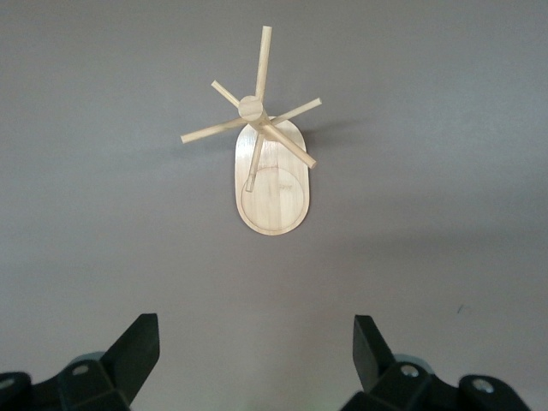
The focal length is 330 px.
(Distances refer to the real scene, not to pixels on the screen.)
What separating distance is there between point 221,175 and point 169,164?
0.101 meters

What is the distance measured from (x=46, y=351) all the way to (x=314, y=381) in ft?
1.859

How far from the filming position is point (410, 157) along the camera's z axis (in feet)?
2.001

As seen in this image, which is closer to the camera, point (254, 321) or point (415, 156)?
point (415, 156)

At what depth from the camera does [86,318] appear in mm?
680

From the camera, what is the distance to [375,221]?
0.628 m

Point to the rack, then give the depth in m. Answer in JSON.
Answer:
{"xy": [265, 163], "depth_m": 0.611}

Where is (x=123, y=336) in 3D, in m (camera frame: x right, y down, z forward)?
(-0.059, 0.049, 0.127)

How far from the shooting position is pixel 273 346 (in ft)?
2.205

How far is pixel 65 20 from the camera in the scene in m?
0.602

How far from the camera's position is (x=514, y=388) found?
0.661 metres

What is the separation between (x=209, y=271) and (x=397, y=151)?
426 millimetres

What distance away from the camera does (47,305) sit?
0.680 metres

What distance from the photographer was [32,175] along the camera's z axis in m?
0.644

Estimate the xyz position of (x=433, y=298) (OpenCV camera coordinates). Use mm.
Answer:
(306, 174, 643)

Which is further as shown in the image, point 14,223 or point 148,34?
point 14,223

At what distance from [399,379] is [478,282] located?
0.645 metres
